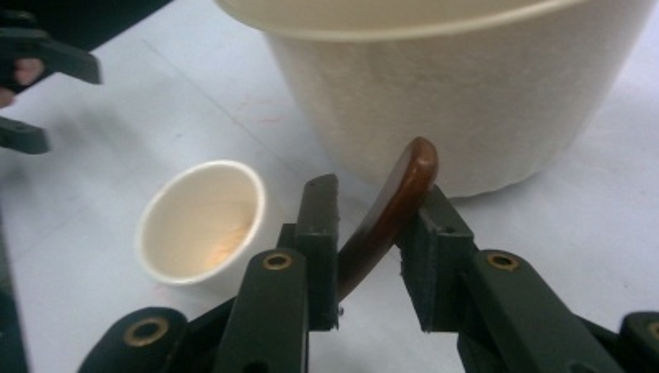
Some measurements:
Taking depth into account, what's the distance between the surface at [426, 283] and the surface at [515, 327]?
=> About 2.6 cm.
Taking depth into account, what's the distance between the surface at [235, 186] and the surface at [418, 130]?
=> About 9.7 cm.
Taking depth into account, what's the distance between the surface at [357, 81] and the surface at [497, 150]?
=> About 6.9 cm.
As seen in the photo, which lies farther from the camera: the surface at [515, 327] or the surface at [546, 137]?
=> The surface at [546, 137].
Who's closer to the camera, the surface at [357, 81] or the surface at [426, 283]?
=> The surface at [426, 283].
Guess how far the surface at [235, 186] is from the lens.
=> About 18.5 cm.
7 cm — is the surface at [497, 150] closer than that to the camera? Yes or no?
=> No.
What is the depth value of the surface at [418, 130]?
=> About 14.2 cm.
